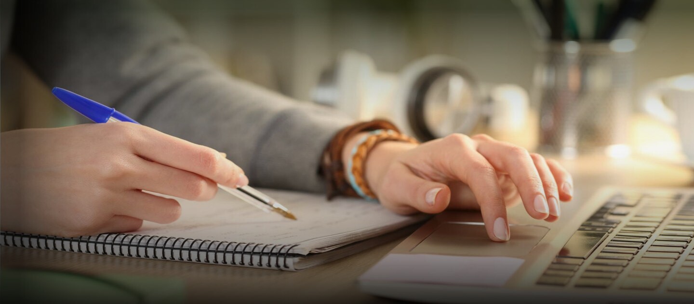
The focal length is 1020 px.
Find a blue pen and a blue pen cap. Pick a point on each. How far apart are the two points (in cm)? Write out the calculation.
Blue pen: at (118, 117), depth ≈ 53.5 cm
Blue pen cap: at (89, 107), depth ≈ 52.5 cm
Gap across the image ≈ 1.4 cm
Depth gap = 53.5 - 52.5 = 1.0 cm
Total distance = √(gap across the image² + depth gap²) = √(1.4² + 1.0²) = 1.7 cm
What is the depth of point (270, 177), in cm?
68.9
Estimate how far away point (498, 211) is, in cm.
53.9
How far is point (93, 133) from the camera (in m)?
0.521
